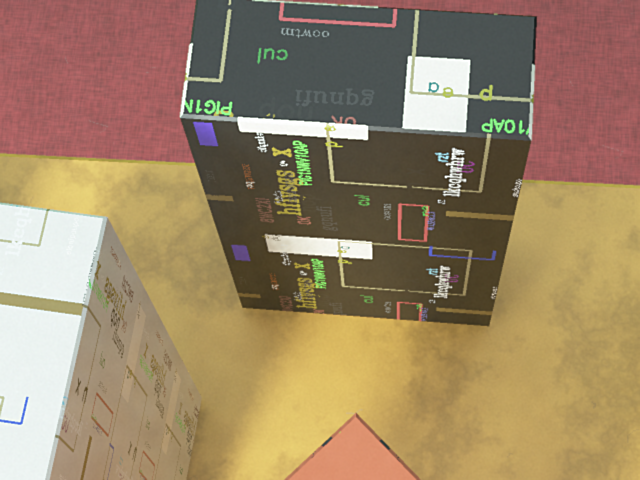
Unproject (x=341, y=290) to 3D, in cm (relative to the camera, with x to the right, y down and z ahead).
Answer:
(0.7, 1.7, 49.1)

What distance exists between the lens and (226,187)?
0.410 meters

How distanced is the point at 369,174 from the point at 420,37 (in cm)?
4.2

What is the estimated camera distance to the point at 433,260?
1.486 ft

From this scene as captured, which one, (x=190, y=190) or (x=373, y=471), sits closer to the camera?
(x=373, y=471)

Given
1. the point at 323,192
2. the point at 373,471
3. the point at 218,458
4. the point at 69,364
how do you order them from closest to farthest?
the point at 373,471, the point at 69,364, the point at 323,192, the point at 218,458

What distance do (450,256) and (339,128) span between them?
0.318 feet

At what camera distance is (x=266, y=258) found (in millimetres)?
466

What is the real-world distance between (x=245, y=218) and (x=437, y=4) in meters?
1.142

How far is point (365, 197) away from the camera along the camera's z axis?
40.7 centimetres

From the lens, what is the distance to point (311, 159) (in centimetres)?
38.5

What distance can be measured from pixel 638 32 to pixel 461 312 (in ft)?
3.547

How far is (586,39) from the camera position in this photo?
151.6 centimetres

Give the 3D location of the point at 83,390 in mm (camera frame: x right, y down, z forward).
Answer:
(-56, 35, 340)

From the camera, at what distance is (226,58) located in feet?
1.218

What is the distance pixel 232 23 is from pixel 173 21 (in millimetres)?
1193

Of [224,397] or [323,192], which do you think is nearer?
[323,192]

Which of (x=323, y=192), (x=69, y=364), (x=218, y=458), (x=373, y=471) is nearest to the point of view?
(x=373, y=471)

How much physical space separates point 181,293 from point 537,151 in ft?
3.265

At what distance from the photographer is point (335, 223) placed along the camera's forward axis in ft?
1.409

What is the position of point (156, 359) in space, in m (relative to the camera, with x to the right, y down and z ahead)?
(-0.048, 0.035, 0.421)

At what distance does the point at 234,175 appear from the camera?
15.78 inches

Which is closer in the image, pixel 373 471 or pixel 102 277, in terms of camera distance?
pixel 373 471
